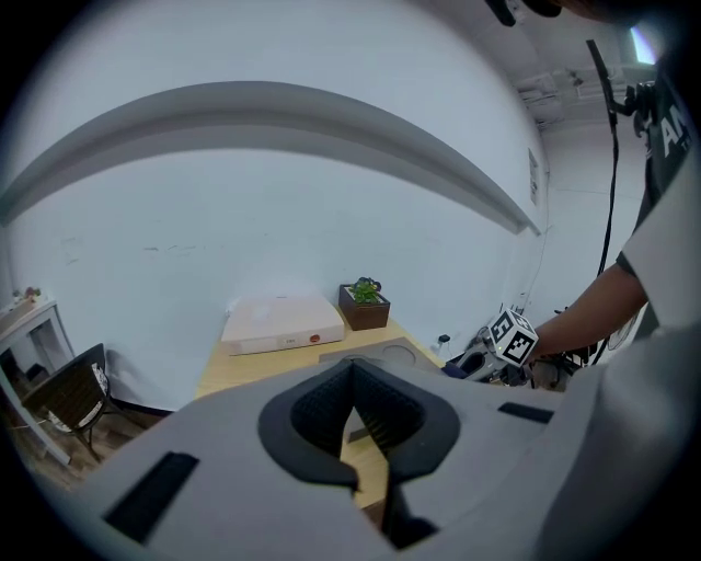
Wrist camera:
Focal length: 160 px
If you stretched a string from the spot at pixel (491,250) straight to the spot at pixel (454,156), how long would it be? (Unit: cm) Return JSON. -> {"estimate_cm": 89.1}
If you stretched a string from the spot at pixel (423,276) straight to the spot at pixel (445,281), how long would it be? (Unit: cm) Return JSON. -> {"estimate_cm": 20.7}
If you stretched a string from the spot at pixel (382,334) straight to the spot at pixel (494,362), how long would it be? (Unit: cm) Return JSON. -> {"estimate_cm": 33.5}
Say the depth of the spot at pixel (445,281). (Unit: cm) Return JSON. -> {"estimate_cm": 93.7}
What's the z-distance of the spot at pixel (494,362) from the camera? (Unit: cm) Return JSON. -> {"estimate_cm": 24.2}
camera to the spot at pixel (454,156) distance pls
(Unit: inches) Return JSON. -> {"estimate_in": 22.3}
